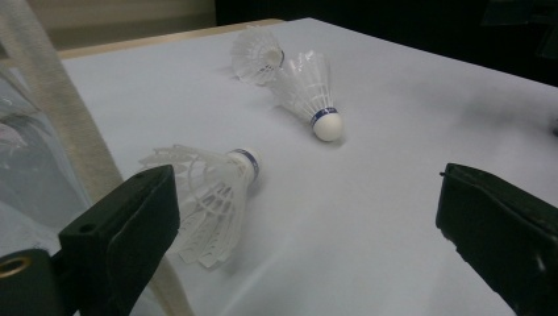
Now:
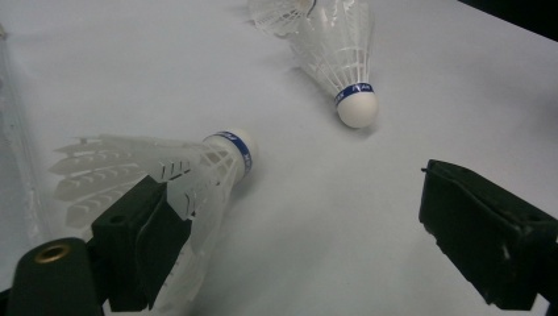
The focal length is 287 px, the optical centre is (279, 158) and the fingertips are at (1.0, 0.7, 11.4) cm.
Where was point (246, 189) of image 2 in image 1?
[255, 190]
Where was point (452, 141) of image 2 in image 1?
[405, 143]
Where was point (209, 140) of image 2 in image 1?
[228, 154]
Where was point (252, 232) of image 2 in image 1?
[266, 221]
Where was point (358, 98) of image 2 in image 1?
[328, 118]
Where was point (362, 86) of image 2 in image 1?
[329, 109]
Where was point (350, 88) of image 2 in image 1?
[320, 112]
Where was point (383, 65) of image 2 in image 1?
[342, 96]
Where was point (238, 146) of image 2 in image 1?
[248, 157]
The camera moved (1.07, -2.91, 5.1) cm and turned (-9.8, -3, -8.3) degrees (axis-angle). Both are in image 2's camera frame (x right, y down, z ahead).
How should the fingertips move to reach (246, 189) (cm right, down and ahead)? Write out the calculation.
In image 1: (255, 190)
Lens distortion: small
With the camera's turn undone = (255, 190) rotated by (9.8, 3, 8.3) degrees = (269, 138)
Shift in y = 138 - 189 = -51 px
Pixels from centre = 138 - 158 = -20 px
Depth = (focal length * move down - pixels from centre * move ahead) / shift = (287 * (-2.91) - (-20) * 5.1) / (-51) = (-835.17 - (-102)) / (-51) = -733.17 / (-51) = 14.4 cm
Right of the camera = (x - centre x) * depth / focal length = (246 - 279) * 14.4 / 287 = -1.7 cm
Down from the camera = (y - centre y) * depth / focal length = (189 - 158) * 14.4 / 287 = 1.6 cm
Offset = (right, down, depth) - fingertips = (-1.7, 1.6, 14.4) - (1.0, 0.7, 11.4) = (-2.7, 0.9, 3.0) cm
Is that point where the fingertips would close? no
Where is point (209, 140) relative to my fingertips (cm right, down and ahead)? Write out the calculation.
In image 1: (228, 154)
Lens distortion: small
With the camera's turn undone = (228, 154) rotated by (9.8, 3, 8.3) degrees = (247, 98)
Shift in y = 98 - 140 = -42 px
Pixels from centre = 98 - 158 = -60 px
Depth = (focal length * move down - pixels from centre * move ahead) / shift = (287 * (-2.91) - (-60) * 5.1) / (-42) = (-835.17 - (-306)) / (-42) = -529.17 / (-42) = 12.6 cm
Right of the camera = (x - centre x) * depth / focal length = (209 - 279) * 12.6 / 287 = -3.1 cm
Down from the camera = (y - centre y) * depth / focal length = (140 - 158) * 12.6 / 287 = -0.8 cm
Offset = (right, down, depth) - fingertips = (-3.1, -0.8, 12.6) - (1.0, 0.7, 11.4) = (-4.1, -1.5, 1.2) cm
Is that point where the fingertips would close? no
